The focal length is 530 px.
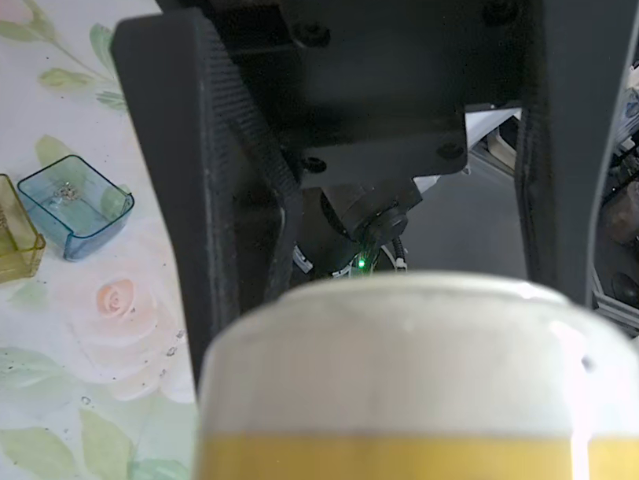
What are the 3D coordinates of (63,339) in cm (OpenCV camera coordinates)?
(-16.1, 6.0, 38.9)

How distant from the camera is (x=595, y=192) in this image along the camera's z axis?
0.288 ft

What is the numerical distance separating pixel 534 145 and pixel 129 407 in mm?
350

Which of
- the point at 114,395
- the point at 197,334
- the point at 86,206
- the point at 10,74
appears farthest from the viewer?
the point at 10,74

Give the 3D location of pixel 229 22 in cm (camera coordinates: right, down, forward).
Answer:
(-1.9, -4.8, 12.9)

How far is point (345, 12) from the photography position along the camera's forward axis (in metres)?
0.114

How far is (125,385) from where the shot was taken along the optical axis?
390 mm

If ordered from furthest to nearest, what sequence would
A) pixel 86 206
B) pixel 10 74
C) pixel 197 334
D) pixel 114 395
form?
1. pixel 10 74
2. pixel 86 206
3. pixel 114 395
4. pixel 197 334

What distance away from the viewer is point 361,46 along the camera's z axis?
0.120 meters

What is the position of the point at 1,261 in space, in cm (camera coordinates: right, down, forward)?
(-18.9, 1.2, 37.4)

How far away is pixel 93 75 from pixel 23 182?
0.130 m

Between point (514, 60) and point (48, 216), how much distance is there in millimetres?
390

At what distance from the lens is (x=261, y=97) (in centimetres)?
14.2

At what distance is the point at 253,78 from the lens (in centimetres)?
13.5

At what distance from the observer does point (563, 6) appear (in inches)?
3.66

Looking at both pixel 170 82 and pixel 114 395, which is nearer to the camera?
pixel 170 82

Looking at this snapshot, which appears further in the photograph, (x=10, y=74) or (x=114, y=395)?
(x=10, y=74)

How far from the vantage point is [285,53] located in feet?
0.412

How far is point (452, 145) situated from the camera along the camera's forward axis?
0.150 m

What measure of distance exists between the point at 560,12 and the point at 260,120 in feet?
0.262

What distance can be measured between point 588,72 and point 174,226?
84mm

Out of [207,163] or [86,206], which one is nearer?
[207,163]

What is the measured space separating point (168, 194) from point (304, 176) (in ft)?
0.199
